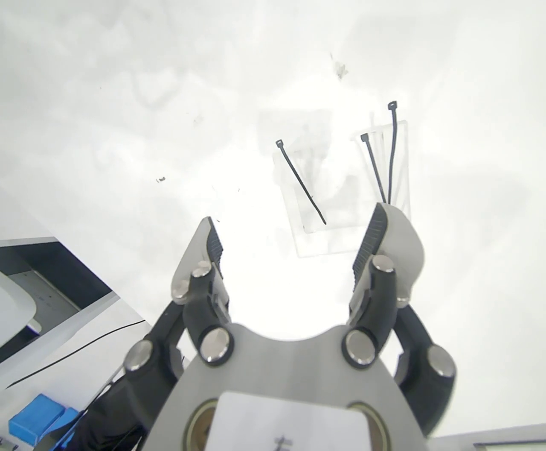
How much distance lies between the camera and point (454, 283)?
19.5 cm

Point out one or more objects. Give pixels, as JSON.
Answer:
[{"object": "clear plastic sheets", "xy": [317, 240]}, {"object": "single zip tie", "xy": [301, 181]}]

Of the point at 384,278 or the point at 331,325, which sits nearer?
the point at 384,278

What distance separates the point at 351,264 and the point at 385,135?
13.2cm

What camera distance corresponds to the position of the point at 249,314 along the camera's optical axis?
25.9cm

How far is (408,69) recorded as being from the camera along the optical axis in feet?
0.481

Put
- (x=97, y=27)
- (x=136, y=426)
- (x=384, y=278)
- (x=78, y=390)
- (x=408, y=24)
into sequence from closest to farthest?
(x=384, y=278), (x=408, y=24), (x=97, y=27), (x=136, y=426), (x=78, y=390)

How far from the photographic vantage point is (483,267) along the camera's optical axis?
185mm

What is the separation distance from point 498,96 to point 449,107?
33 millimetres

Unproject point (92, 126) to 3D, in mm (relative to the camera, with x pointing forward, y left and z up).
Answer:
(202, 208, 90)

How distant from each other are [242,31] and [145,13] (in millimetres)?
86

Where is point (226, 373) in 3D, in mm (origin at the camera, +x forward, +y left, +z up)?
(64, 21, -54)

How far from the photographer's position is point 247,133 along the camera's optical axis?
180 mm

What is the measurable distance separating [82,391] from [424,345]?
3285 mm

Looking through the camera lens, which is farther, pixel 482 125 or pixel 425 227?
pixel 425 227

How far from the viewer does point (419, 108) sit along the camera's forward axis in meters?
0.153

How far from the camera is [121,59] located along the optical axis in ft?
0.574

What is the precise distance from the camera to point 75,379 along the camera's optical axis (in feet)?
5.963
